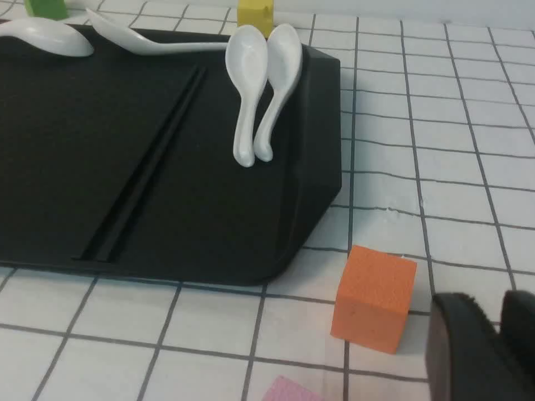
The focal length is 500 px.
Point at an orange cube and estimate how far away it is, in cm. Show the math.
Location: (373, 303)
Endpoints: (361, 345), (385, 252)
Apparent size = √((385 - 361)² + (345 - 252)²) = 96 px
Physical size ≈ 4.8 cm
Depth = focal length · physical size / apparent size = 500 · 4.8 / 96 = 25.0 cm
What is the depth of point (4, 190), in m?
0.33
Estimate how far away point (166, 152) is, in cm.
36.6
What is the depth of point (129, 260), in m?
0.29
